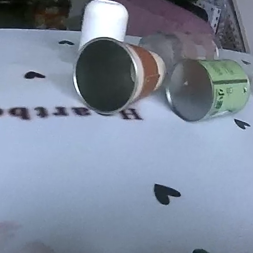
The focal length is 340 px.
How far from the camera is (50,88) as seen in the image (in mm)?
399

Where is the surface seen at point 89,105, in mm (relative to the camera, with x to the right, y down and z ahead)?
(-40, -23, 371)

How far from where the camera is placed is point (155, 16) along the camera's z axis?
3.452ft

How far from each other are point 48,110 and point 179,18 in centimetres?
75.6

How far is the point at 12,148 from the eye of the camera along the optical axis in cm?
28.2

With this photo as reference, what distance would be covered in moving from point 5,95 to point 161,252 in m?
0.249

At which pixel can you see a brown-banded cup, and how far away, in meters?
(113, 73), 0.356 meters

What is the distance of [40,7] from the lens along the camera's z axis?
2837 mm

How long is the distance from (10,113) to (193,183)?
0.193m

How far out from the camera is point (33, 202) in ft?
0.756

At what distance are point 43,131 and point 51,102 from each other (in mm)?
64

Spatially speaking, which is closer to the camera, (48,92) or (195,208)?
(195,208)

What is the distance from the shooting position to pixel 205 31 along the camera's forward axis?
3.180 ft

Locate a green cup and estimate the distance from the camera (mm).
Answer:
(208,89), 365 mm

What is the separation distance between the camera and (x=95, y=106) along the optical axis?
369 millimetres

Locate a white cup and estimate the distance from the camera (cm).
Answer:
[104, 23], 43.2 cm

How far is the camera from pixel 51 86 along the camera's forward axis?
1.334 ft

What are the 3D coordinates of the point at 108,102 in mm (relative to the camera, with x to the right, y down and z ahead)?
(-19, -26, 362)

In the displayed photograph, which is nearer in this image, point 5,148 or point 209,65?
point 5,148

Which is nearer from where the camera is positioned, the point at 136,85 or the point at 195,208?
the point at 195,208
